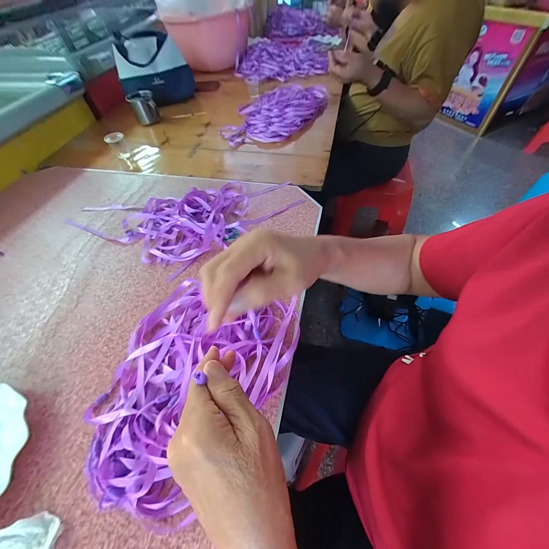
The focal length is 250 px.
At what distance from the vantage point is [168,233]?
1.703 feet

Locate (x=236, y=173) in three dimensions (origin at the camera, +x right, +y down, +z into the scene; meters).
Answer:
(-0.098, -0.262, 0.650)

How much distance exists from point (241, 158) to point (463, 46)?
628mm

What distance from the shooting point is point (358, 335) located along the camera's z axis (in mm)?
717

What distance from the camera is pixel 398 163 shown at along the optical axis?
3.004ft

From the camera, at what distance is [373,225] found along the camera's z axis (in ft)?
4.817

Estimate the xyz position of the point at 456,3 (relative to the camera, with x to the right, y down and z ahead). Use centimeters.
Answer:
(40.1, -59.8, 55.5)

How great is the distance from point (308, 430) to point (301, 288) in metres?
0.332

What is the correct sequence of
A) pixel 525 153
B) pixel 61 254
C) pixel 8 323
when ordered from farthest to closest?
pixel 525 153, pixel 61 254, pixel 8 323

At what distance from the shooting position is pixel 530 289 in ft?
0.647

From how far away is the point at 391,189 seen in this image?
39.59 inches

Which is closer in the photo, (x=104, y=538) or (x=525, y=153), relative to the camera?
(x=104, y=538)

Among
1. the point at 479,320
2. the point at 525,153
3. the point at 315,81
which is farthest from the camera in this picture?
the point at 525,153

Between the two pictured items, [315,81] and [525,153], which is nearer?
[315,81]

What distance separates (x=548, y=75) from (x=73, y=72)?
7.748ft

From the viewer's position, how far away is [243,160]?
680mm

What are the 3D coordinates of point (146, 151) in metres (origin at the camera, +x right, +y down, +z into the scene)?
(-0.370, -0.355, 0.727)

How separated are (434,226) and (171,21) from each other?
1.589 m

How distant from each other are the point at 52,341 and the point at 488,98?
2320 millimetres

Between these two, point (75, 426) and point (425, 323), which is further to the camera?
point (425, 323)

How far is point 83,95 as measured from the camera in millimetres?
853

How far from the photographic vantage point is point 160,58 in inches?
34.58

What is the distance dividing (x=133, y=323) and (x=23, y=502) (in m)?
0.227
